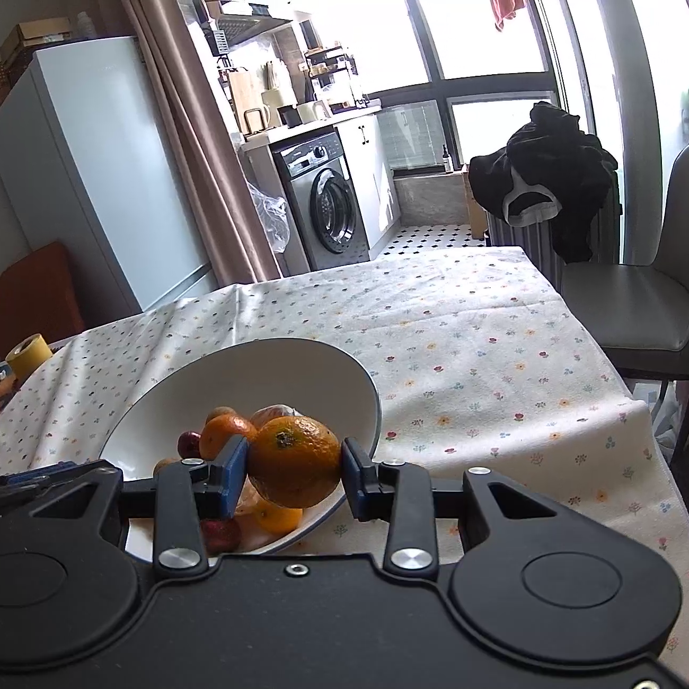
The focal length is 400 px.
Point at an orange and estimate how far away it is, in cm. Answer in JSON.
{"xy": [295, 455], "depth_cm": 12.1}
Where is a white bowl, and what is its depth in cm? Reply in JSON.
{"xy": [310, 376], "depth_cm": 29.8}
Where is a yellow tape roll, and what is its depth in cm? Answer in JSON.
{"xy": [24, 360], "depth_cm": 53.8}
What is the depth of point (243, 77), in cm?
141.5
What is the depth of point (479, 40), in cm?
171.5
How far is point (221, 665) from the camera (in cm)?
3.5
